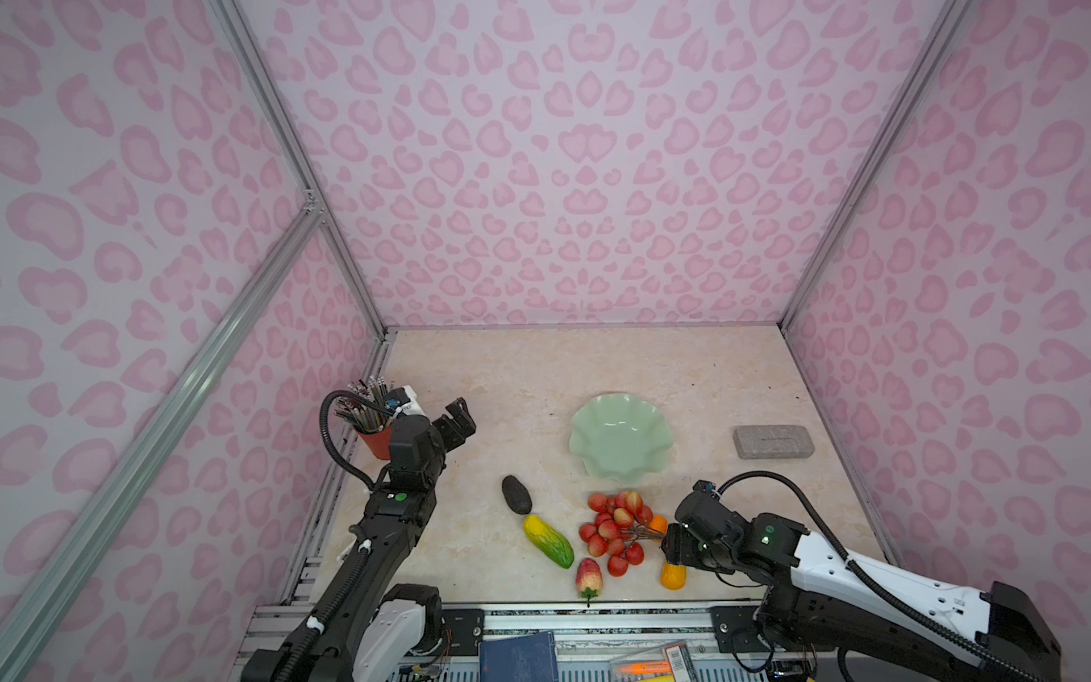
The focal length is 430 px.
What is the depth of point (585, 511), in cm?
88.7
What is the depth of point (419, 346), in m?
1.201
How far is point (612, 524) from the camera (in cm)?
81.2
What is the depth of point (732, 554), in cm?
62.3
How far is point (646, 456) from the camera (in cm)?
96.8
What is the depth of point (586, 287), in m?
1.170
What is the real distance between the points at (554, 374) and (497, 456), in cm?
27.0
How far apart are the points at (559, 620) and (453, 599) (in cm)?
20.1
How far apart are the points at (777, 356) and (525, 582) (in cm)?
88.2
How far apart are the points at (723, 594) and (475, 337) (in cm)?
86.0
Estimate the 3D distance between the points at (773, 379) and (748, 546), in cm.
65.5
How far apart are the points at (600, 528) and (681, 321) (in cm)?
69.5
